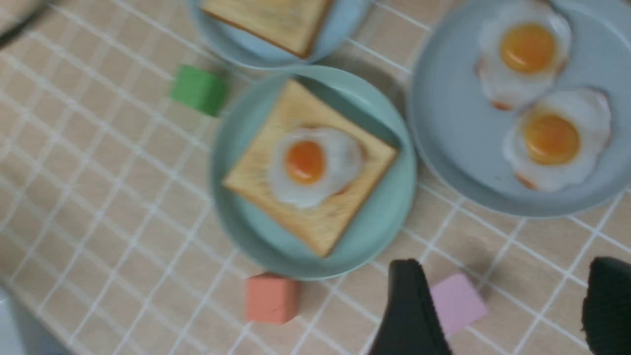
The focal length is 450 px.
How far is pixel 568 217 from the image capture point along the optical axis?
1.166ft

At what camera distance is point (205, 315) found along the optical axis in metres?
0.428

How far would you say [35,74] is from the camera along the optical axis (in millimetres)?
512

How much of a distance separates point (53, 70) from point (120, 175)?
15.4cm

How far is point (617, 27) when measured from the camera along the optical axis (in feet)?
1.136

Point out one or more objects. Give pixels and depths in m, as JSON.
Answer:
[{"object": "salmon cube", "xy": [271, 299], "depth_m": 0.377}]

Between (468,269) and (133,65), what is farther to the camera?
(133,65)

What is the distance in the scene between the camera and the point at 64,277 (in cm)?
47.4

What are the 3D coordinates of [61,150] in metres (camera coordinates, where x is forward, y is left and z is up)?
(0.492, 0.289, 0.038)

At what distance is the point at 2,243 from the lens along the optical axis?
500 millimetres

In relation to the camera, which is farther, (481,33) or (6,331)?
(6,331)

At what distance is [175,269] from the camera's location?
1.449 feet

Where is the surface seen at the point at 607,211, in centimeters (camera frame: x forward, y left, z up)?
(34.8, -21.9, -2.0)

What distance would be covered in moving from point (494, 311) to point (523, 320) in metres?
0.022

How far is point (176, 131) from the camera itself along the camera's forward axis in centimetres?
45.6

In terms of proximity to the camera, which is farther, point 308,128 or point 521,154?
point 308,128

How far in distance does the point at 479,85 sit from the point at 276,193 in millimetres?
196

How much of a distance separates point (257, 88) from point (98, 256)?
0.796 ft
